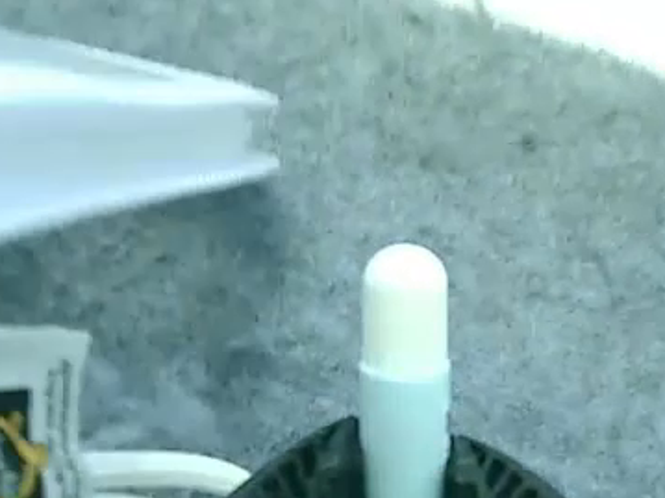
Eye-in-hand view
1. Pick the farther one: the pen seen at (401, 337) or the spot at pixel (604, 276).
1: the spot at pixel (604, 276)
2: the pen seen at (401, 337)
1: the spot at pixel (604, 276)
2. Can you tell how much farther the camera is from the spot at pixel (460, 176) than from the spot at pixel (417, 286)?
1: 40.5 cm
2: 12.1 cm
3: 22.2 cm
4: 74.1 cm
2: 12.1 cm
3. Tell me the distance between the camera and the spot at pixel (265, 435).
1: 33.9 cm
2: 14.7 cm
3: 22.3 cm
4: 51.4 cm
3: 22.3 cm
4. How far into the scene is the spot at pixel (577, 456), counting from the camera?
1: 3.7 cm
2: 11.7 cm
3: 20.9 cm
4: 6.6 cm
3: 20.9 cm
5. Is the spot at pixel (150, 19) farther from the camera than the spot at pixel (323, 361), or is it the other way around?
1: the spot at pixel (150, 19)
2: the spot at pixel (323, 361)
1: the spot at pixel (150, 19)
6. Kindly provide the distance between the pen seen at (401, 337) and the spot at pixel (460, 176).
1: 12.8 cm
2: 6.9 cm
1: 12.8 cm
